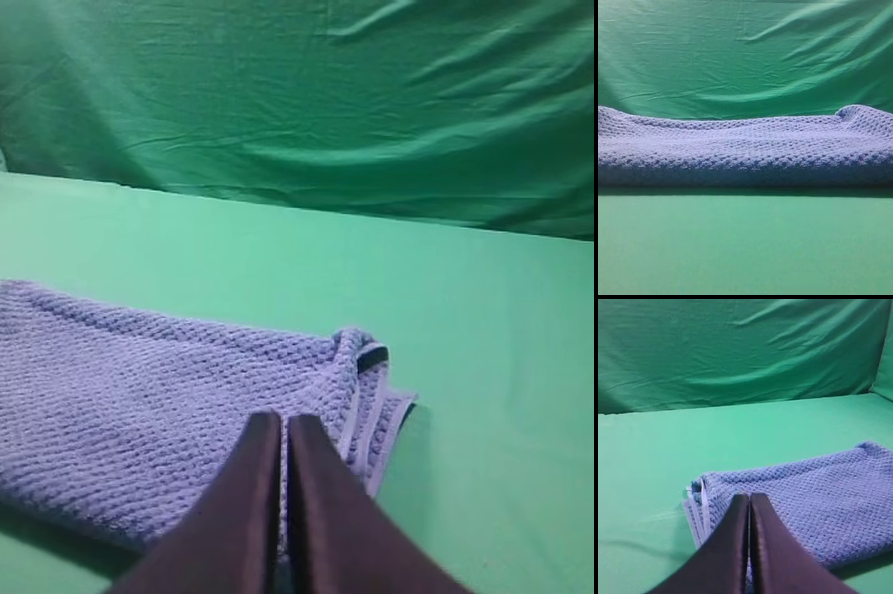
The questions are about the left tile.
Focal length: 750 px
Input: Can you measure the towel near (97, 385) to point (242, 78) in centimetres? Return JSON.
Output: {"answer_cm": 51}
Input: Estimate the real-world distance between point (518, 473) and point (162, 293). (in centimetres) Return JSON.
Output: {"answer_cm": 38}
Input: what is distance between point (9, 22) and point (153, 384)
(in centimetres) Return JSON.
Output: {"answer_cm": 73}
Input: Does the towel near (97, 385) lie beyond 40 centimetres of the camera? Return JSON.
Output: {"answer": true}
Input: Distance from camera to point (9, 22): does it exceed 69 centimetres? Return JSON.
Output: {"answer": true}
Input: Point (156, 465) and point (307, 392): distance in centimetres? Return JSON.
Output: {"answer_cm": 12}
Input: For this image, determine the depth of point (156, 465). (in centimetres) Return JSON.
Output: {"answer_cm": 43}
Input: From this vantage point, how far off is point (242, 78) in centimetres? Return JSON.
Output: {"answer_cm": 91}
